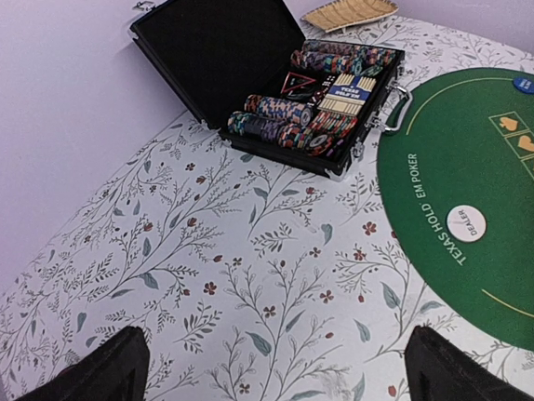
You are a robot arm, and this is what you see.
Prompt: Forward gap along the gripper's axis between gripper tips and the white disc near column 467, row 224 (cm)?
Response: 20.3cm.

Prompt: What lateral correction lines the TCP up with the white disc near column 467, row 224 (cm)?
Response: 21.6cm right.

